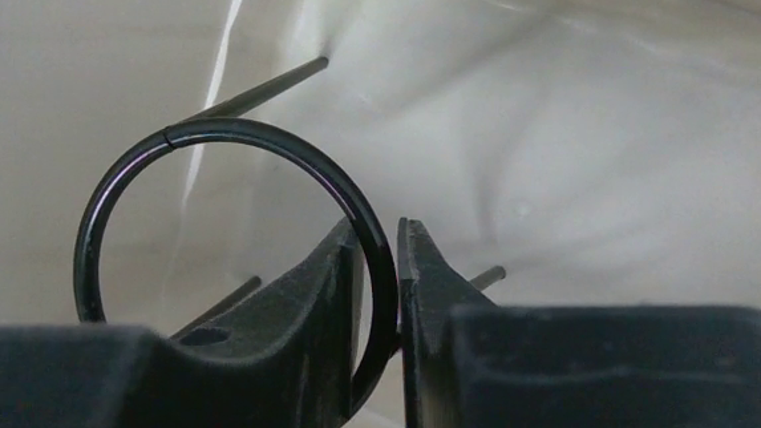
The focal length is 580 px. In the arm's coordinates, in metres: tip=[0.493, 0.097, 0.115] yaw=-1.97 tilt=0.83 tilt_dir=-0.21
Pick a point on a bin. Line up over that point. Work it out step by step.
Bin: pixel (634, 31)
Spot straight below the gripper: (440, 190)
Error right in the image ≈ 0.077 m
Error up in the image ≈ 0.065 m
Image right, in the arm's axes = (cos(yaw), sin(yaw)) = (cos(-1.97), sin(-1.97)) = (-0.389, -0.921)
Image up, in the arm's axes = (-sin(yaw), cos(yaw)) = (0.921, -0.389)
Move = error right · image right + error up · image up = 0.077 · (-0.389, -0.921) + 0.065 · (0.921, -0.389) = (0.030, -0.096) m
Target = tip + move = (0.493, 0.097) + (0.030, -0.096) = (0.523, 0.001) m
Length of the move = √(0.030² + (-0.096)²) = 0.101 m
Already lined up (within 0.02 m)? 0.101 ≥ 0.02, so no
